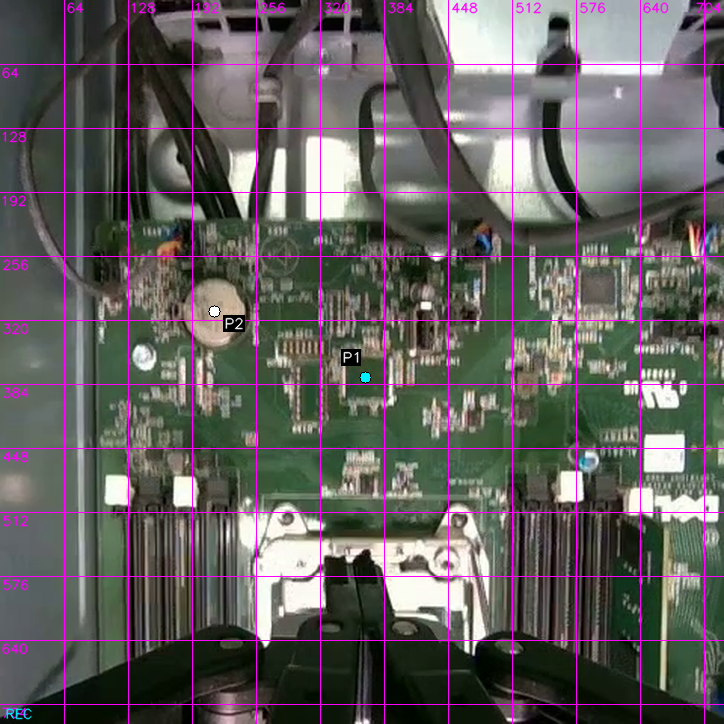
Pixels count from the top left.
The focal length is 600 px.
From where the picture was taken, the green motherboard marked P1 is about 19.2 cm away.
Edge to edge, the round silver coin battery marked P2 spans 2.1 cm.
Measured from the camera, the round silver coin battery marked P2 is 18.7 cm away.
